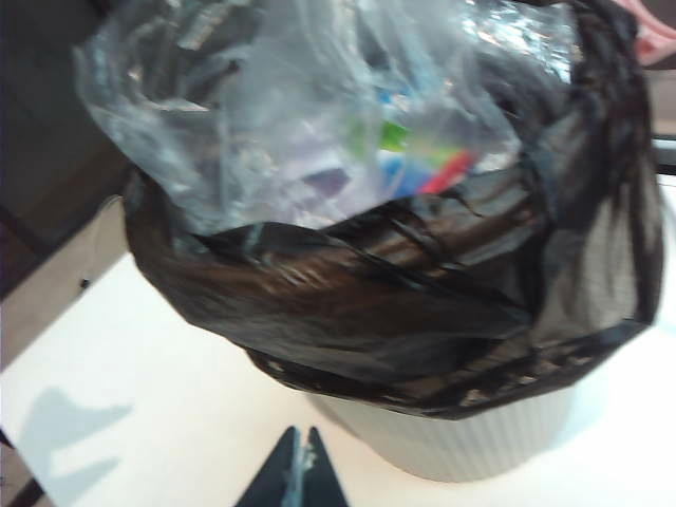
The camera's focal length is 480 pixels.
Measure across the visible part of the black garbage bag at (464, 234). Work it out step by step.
Real span ~ 18.7 cm
Endpoints: (219, 334), (652, 159)
Span in the image = sqrt((652 - 219)**2 + (334 - 159)**2) = 467 px
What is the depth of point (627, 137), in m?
0.172
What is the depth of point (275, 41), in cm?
16.5
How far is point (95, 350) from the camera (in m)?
0.614
